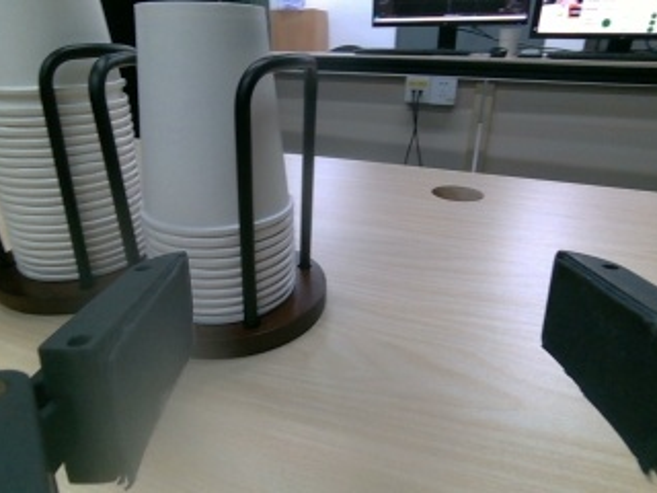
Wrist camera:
Q1. Looking at this photo, what's the depth of the surface at (224, 155) in mm? Roughly is fine.
A1. about 185 mm

Q2. Give me the range from the camera to the surface at (189, 83). (in mm) Roughly is fine.
A2. about 174 mm

Q3. I want to know how far the surface at (559, 432) is from the surface at (456, 128). (in mm) Roughly is fine.
A3. about 1484 mm

Q4. If I'm looking through this camera, how far away is the surface at (245, 171) in mm? Roughly is fine.
A4. about 178 mm

Q5. So how far away from us is the surface at (308, 210) in this picture in mm? Roughly is fine.
A5. about 249 mm

Q6. Estimate depth: the surface at (559, 432). (in mm) Roughly is fine.
A6. about 168 mm

Q7. Estimate depth: the surface at (456, 128). (in mm) Roughly is fine.
A7. about 1528 mm

